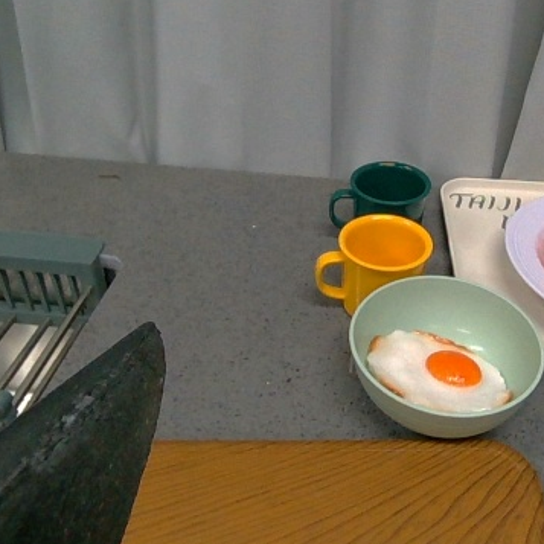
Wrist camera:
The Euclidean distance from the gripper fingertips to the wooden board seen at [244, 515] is 29.7 cm.
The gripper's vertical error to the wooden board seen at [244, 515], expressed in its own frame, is 24.9 cm down.
